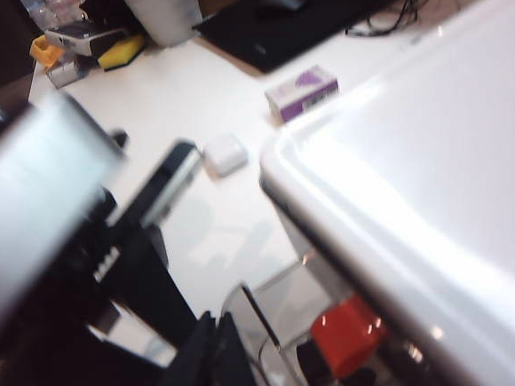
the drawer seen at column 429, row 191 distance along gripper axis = 3.0 centimetres
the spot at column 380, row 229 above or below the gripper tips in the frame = above
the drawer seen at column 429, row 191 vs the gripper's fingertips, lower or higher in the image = higher
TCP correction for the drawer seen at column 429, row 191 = 5.5 centimetres right, then 2.0 centimetres up
